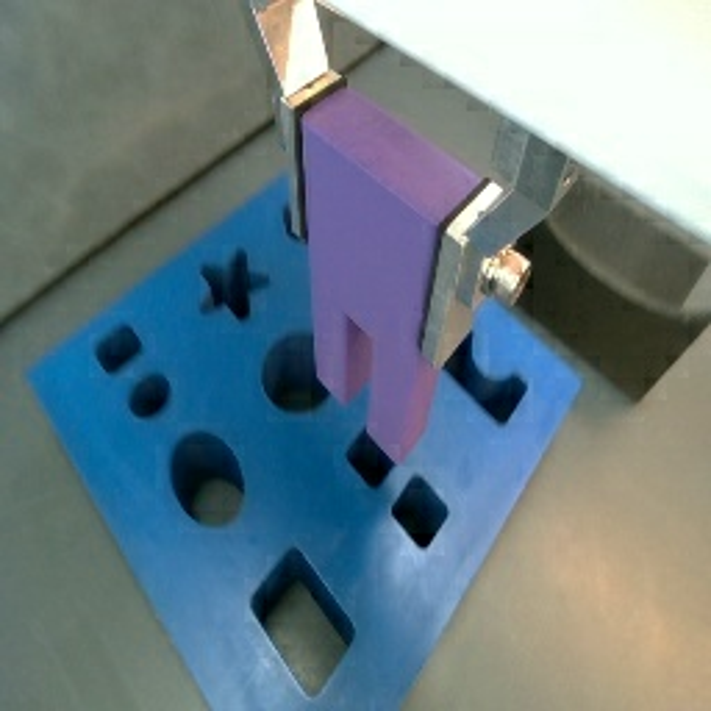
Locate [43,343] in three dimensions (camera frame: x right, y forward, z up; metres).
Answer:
(-0.215, 0.305, 0.008)

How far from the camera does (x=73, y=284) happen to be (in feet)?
1.08

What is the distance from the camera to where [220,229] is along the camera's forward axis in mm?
292

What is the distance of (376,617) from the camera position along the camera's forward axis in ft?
0.64

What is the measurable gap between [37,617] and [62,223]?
0.21m

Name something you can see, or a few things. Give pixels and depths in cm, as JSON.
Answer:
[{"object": "blue board", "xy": [168, 598], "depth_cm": 19.2}]

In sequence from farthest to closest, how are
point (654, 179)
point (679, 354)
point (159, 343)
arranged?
1. point (679, 354)
2. point (159, 343)
3. point (654, 179)

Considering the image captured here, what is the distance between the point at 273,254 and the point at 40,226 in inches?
7.05

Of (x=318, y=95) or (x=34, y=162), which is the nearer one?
(x=318, y=95)

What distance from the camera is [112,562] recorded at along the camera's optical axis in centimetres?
24.3

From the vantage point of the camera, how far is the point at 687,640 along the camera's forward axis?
0.798 feet

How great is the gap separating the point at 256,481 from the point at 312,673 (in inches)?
3.23

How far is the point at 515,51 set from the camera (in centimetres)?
7.1

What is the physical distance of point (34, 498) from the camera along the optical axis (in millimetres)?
257

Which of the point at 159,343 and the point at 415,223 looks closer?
the point at 415,223

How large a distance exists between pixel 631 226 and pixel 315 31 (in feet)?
1.06

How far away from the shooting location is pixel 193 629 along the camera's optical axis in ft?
0.61

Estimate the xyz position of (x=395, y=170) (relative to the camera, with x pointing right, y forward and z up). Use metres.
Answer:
(0.013, 0.120, 0.039)
